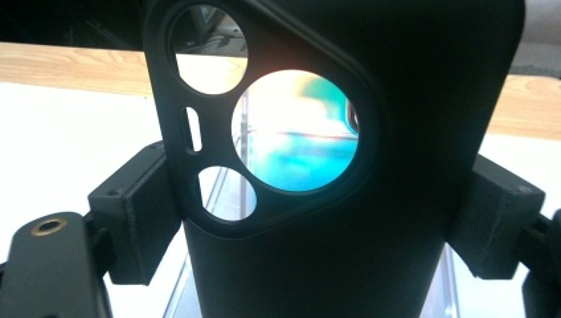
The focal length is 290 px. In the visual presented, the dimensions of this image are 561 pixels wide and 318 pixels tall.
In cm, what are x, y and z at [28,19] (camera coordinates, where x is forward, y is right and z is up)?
(117.9, -103.5, 57.4)

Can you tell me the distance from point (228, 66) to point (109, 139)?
156 mm

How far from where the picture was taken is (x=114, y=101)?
0.298 metres

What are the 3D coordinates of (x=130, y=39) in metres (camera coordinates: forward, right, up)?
(1.374, -0.720, 0.575)

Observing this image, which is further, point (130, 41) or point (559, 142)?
point (130, 41)

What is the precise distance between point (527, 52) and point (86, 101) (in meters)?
1.613

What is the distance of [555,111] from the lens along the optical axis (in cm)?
25.3

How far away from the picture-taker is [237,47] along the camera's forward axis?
158.8cm

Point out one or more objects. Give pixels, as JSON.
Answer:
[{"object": "black phone case", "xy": [424, 80]}]

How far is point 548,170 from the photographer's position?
0.202m

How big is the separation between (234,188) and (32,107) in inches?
10.30

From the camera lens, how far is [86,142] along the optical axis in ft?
0.877

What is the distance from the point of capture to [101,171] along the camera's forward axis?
9.61 inches

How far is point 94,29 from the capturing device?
1298 mm

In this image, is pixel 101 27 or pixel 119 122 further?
pixel 101 27

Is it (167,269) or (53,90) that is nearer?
(167,269)

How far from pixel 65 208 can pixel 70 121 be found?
4.23 inches

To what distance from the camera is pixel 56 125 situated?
286 mm
